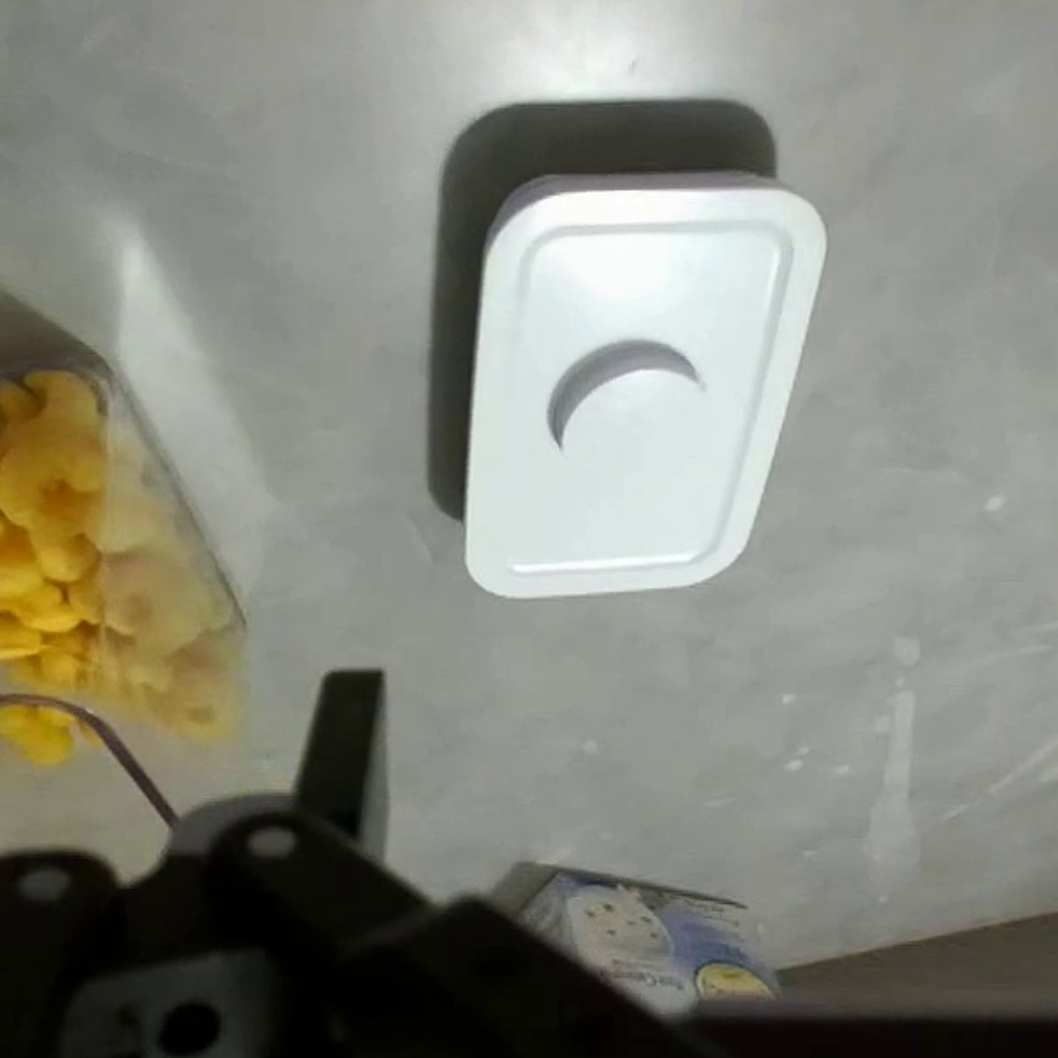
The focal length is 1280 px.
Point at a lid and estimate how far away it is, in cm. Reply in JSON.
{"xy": [653, 267], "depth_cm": 38.2}
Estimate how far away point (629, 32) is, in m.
0.363
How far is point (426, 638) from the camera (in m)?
0.522
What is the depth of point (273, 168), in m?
0.373
